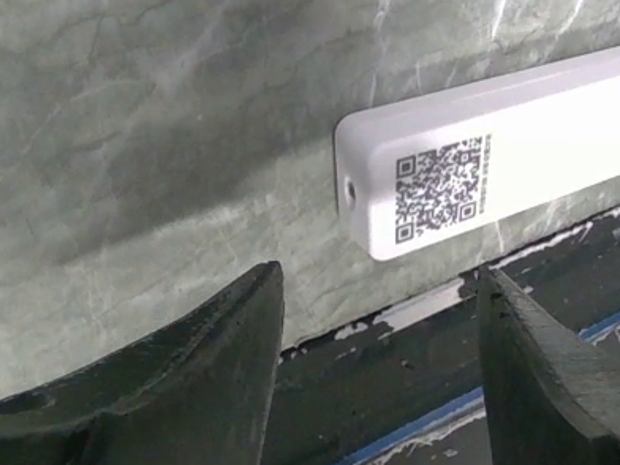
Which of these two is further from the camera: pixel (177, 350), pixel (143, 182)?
pixel (143, 182)
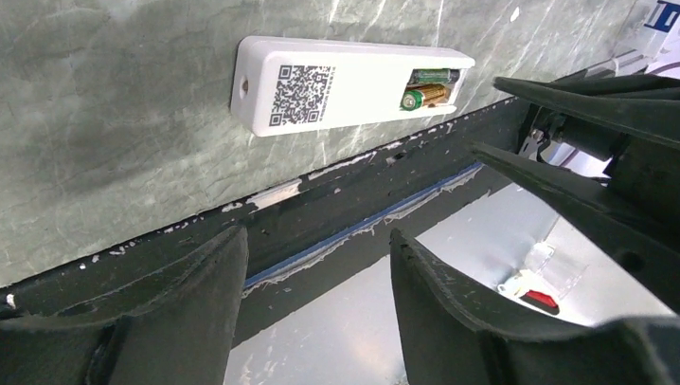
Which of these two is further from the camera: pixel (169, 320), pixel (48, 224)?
pixel (48, 224)
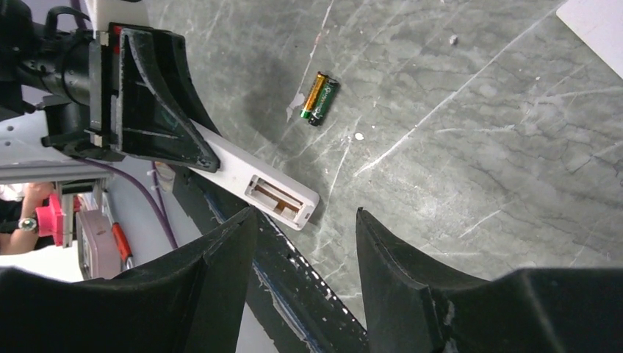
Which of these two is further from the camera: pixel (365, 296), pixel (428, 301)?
pixel (365, 296)
